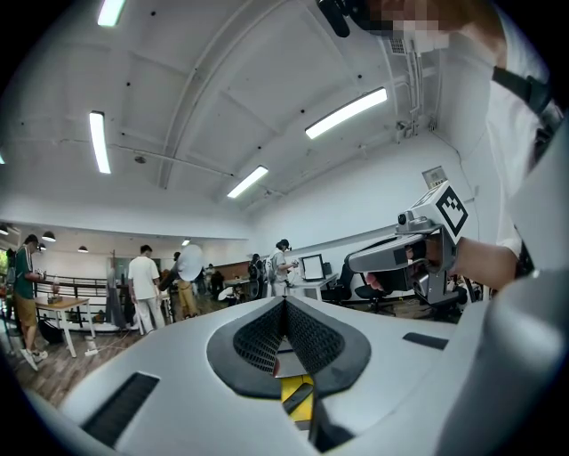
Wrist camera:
the surface at (399, 154) distance from viewpoint (feet):
6.5
sensor-to-surface at (278, 270) distance (feet):
7.3
front-most of the surface at (228, 247), the surface at (163, 209):
surface at (163, 209)
the surface at (285, 160) range from camera (feet):
9.1
viewer distance to the surface at (355, 168) (feet):
8.4
the surface at (199, 222) depth (from camera) (feet):
10.9
